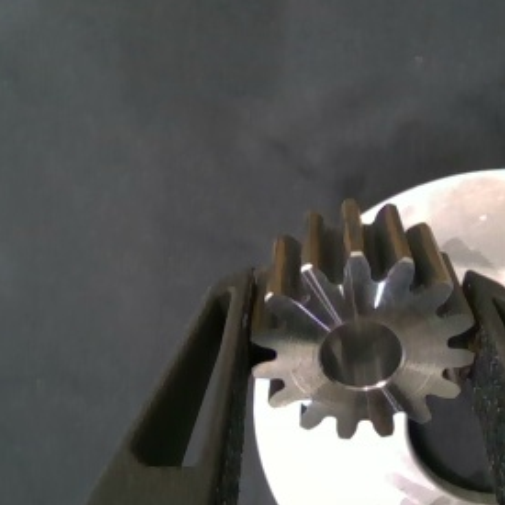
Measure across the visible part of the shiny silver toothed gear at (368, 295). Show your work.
True size ~ 4.4 cm
Endpoints: (350, 436), (379, 214)
Size in the image = sqrt((379 - 350)**2 + (436 - 214)**2) = 224 px
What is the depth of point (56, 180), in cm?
17.5
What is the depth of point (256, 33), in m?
0.16
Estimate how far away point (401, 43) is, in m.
0.15
